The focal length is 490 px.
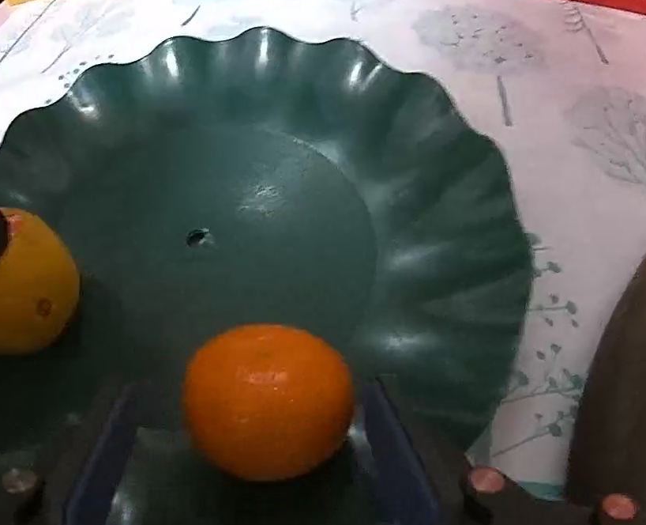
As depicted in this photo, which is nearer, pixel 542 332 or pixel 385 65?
pixel 542 332

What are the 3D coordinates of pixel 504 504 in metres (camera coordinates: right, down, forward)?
(0.032, 0.041, 0.071)

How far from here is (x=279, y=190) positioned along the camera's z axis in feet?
0.638

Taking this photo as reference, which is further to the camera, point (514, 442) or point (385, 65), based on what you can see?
point (385, 65)

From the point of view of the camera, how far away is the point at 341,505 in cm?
11.8

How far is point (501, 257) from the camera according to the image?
0.154m

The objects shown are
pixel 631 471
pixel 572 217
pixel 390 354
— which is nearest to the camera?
pixel 631 471

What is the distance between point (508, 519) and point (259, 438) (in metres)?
0.062

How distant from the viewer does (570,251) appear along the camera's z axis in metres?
0.181

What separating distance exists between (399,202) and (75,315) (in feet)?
0.437

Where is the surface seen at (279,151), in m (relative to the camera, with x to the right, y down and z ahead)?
(-0.019, -0.049, 0.207)

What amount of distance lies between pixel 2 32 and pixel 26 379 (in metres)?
0.361

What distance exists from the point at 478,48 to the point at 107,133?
215 mm

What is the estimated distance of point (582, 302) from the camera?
169mm

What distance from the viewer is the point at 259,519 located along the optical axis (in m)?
0.119

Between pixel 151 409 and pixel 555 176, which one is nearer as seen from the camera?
pixel 151 409

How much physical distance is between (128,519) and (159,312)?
0.248 feet

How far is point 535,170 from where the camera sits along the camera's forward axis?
0.671 ft

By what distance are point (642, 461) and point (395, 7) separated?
289 millimetres

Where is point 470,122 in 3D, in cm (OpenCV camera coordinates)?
(7.3, -6.7, 22.2)

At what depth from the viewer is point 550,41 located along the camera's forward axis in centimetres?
26.4

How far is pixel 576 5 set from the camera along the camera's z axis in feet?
0.968

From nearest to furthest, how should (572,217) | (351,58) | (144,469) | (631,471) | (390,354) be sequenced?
1. (631,471)
2. (144,469)
3. (390,354)
4. (572,217)
5. (351,58)
